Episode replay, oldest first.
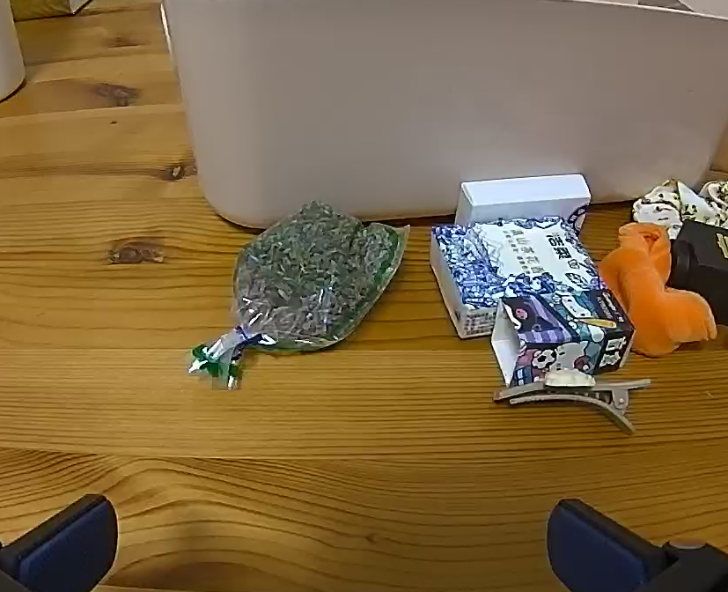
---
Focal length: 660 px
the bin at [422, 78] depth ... 0.235 metres
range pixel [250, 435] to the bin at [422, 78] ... 0.143 metres
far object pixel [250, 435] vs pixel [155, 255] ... pixel [155, 255]
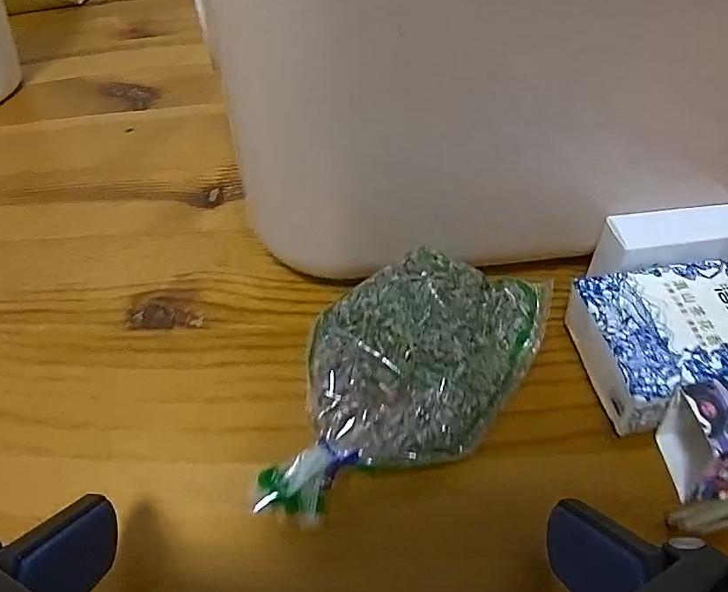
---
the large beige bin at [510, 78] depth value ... 0.156 metres
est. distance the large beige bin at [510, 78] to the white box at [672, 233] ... 0.083 metres
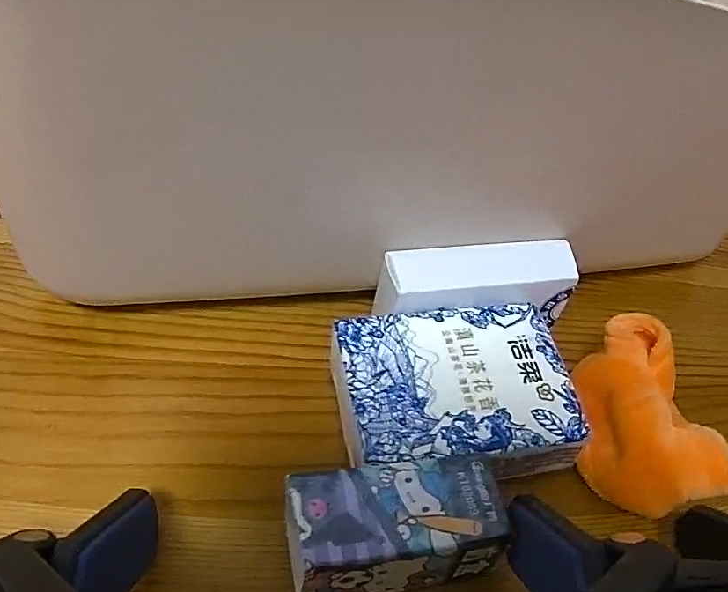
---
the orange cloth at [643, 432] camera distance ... 0.164 metres
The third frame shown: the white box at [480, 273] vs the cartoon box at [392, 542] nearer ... the cartoon box
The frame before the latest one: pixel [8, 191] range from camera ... 0.260 metres
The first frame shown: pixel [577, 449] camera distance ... 0.223 metres
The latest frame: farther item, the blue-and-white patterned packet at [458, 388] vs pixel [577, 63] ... the blue-and-white patterned packet at [458, 388]
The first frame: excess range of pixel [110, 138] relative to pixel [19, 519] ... 0.161 metres
